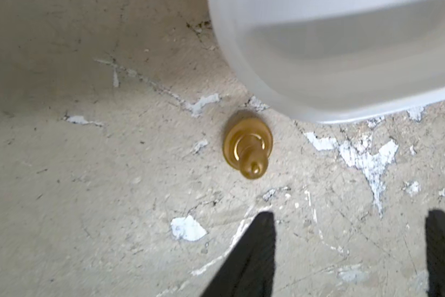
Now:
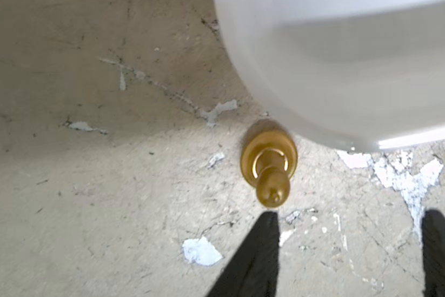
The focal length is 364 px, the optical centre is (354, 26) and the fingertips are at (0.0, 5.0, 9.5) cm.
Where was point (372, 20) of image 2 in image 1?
[336, 22]
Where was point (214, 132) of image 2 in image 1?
[198, 122]
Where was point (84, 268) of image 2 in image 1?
[80, 247]
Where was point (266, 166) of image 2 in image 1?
[245, 148]
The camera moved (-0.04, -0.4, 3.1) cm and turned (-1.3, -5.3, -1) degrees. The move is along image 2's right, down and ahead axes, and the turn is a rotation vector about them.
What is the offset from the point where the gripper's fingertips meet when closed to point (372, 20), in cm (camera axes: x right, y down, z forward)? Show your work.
Match in image 1: (336, 22)
Lens distortion: small
Without the rotation = (336, 22) rotated by (1.3, 5.3, 1) degrees = (370, 14)
Disparity in y = 14 − 20 = -6 px, too small to triangulate
Depth by eye ≈ 17.9 cm
Right of the camera = (x − centre x) × depth / focal length = (372 − 354) × 17.9 / 364 = 0.9 cm
Down from the camera = (y − centre y) × depth / focal length = (20 − 26) × 17.9 / 364 = -0.3 cm
From the fingertips = (right, down, depth) − fingertips = (0.9, -0.3, 17.9) − (0.0, 5.0, 9.5) = (0.9, -5.3, 8.4) cm
If I closed now, would that point be between the fingertips? no
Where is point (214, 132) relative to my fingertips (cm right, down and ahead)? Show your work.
Match in image 1: (198, 122)
Lens distortion: small
Without the rotation = (198, 122) rotated by (1.3, 5.3, 1) degrees = (236, 108)
Disparity in y = 108 − 132 = -24 px
Pixels from centre = 108 − 26 = 82 px
Depth = (focal length × move down − pixels from centre × move ahead) / disparity = (364 × (-0.4) − 82 × 3.1) / (-24) = (-145.6 − 254.2) / (-24) = -399.8 / (-24) = 16.7 cm
Right of the camera ≈ -6.4 cm
Down from the camera ≈ 4.5 cm
From the fingertips = (right, down, depth) − fingertips = (-6.4, 4.5, 16.7) − (0.0, 5.0, 9.5) = (-6.4, -0.5, 7.2) cm
If I closed now, would that point be between the fingertips? no
